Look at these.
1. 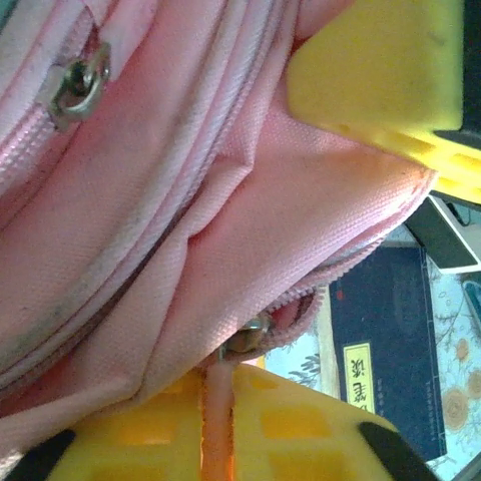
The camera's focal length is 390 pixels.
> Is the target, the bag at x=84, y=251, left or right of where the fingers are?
left
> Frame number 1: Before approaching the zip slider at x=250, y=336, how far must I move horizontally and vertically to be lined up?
right 1 cm, up 2 cm
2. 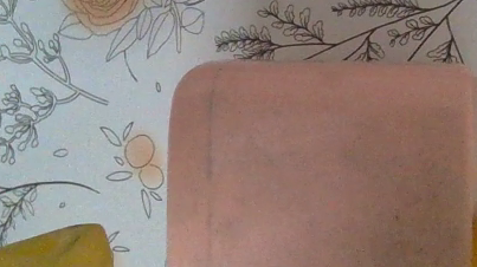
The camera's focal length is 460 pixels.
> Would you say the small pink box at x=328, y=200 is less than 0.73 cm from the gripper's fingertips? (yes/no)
no
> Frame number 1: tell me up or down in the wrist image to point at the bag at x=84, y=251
up
